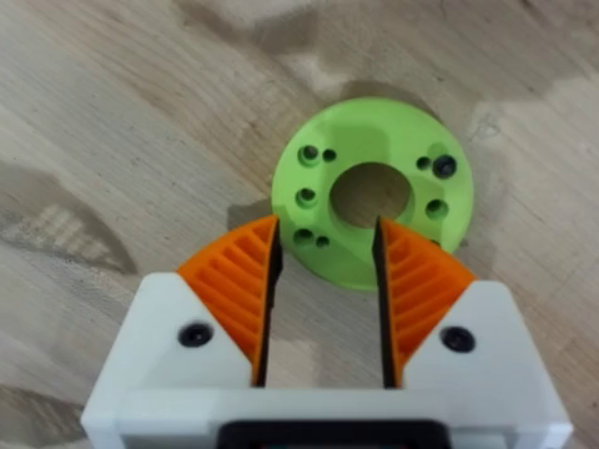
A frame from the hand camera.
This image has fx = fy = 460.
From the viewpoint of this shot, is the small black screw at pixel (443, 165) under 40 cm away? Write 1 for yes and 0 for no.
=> 1
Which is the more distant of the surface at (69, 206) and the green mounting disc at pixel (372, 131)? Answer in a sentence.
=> Of the surface at (69, 206) and the green mounting disc at pixel (372, 131), the more remote from the camera is the surface at (69, 206).
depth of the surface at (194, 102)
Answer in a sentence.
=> The image puts the surface at (194, 102) at a depth of 21.1 cm.
